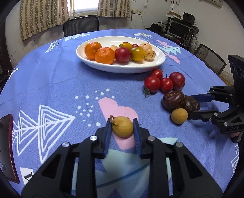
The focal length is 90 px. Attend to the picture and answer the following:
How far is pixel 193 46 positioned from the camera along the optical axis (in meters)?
1.04

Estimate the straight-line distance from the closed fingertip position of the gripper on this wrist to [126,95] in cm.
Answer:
4.7

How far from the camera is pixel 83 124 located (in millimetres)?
120

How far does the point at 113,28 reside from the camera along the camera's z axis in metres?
1.13

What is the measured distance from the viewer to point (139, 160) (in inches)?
3.63

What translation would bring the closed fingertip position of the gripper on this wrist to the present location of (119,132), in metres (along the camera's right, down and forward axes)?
(-0.002, 0.006, -0.029)

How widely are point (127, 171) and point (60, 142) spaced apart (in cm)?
9.2

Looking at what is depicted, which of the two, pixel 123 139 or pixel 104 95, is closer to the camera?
pixel 123 139

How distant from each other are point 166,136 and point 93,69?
0.19 meters

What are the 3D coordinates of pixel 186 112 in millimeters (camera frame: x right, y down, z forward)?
(102, 26, 121)

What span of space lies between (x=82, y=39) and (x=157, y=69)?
15.12 inches

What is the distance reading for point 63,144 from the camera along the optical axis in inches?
2.41

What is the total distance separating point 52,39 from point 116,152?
1400mm

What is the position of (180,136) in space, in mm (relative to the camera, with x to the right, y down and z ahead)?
(90, 61, 114)

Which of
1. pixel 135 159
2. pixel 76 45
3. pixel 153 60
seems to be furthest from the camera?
pixel 76 45

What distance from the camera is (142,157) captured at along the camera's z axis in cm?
6.5

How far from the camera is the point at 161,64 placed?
18.2 centimetres

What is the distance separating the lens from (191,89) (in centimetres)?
19.0

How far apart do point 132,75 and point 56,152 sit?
18.3 centimetres

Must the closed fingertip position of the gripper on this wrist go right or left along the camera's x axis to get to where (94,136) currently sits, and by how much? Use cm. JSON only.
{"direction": "left", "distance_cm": 2.5}

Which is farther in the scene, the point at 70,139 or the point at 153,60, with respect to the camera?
the point at 153,60

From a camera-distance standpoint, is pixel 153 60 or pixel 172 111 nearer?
pixel 172 111

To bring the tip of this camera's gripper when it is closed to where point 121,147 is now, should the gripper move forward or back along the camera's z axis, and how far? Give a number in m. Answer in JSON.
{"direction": "back", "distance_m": 0.026}

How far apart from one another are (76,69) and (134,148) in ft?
0.66

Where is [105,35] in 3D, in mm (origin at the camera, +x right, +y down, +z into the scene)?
(-89, -321, 411)

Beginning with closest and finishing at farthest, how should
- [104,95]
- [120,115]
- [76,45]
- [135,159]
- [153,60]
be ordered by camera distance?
[135,159] → [120,115] → [104,95] → [153,60] → [76,45]

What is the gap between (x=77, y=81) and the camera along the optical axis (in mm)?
171
